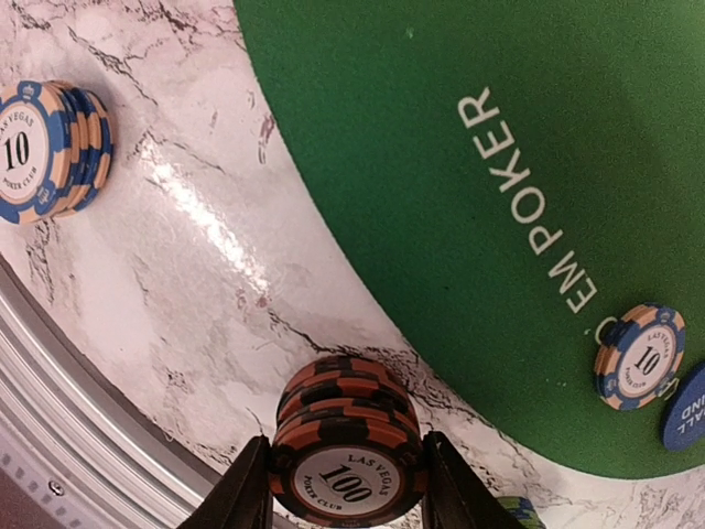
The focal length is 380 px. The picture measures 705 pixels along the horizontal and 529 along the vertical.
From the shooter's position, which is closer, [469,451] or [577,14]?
[577,14]

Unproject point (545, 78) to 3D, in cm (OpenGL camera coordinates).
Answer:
(5.4, 4.9, -8.4)

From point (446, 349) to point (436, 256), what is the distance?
0.028 meters

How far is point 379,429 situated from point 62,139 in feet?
0.335

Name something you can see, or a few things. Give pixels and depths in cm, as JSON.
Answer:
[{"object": "marble table", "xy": [198, 220], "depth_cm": 9.8}, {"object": "green mat", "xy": [441, 165], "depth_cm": 9.1}]

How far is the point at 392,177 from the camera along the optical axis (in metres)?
0.092

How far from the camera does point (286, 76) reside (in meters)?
0.086

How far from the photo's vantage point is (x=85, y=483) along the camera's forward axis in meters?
0.132

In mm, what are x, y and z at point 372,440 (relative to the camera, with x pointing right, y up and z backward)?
(6, -39, -77)

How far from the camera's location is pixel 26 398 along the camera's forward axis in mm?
121

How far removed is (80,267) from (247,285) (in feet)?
0.191

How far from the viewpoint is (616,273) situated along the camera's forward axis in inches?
3.81

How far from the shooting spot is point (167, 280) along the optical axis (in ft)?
0.336

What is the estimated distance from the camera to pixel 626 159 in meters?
0.088

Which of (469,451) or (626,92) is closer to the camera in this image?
(626,92)

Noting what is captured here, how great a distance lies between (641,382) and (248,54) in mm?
160

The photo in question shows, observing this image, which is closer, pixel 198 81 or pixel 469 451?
pixel 198 81

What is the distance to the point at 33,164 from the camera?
2.91 inches
